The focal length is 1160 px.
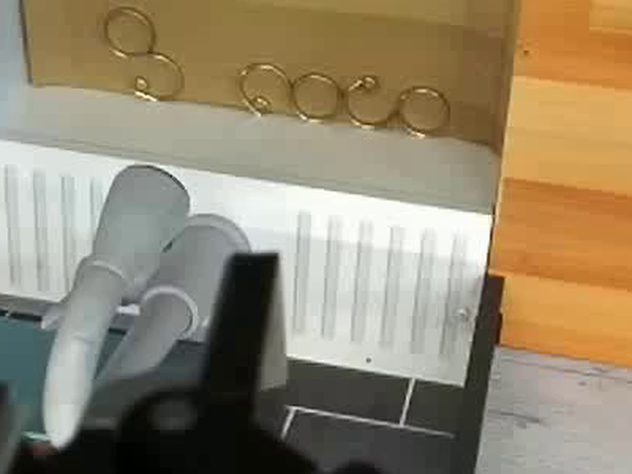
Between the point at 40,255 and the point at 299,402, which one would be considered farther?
the point at 40,255

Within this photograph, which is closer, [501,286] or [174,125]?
[501,286]

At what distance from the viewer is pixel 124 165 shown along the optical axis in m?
0.716

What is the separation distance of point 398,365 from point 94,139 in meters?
0.238

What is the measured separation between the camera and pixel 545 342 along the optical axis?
68.3 cm

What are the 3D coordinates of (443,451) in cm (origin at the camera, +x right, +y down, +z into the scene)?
(7.2, 11.9, 65.2)

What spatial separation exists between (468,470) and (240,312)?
457 mm

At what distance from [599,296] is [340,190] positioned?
163 mm

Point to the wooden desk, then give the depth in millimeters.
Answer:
(609, 133), 616 millimeters

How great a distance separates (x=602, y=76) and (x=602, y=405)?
190mm

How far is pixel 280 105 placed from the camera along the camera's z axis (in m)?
0.799

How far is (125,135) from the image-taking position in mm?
751

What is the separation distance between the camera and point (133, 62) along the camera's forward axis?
81.2cm

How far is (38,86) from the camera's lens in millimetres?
833

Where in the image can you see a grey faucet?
(139, 220)

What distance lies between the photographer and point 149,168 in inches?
27.82

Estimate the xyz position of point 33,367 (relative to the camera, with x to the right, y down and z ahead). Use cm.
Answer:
(-16.3, 7.5, 70.1)

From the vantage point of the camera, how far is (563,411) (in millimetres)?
653
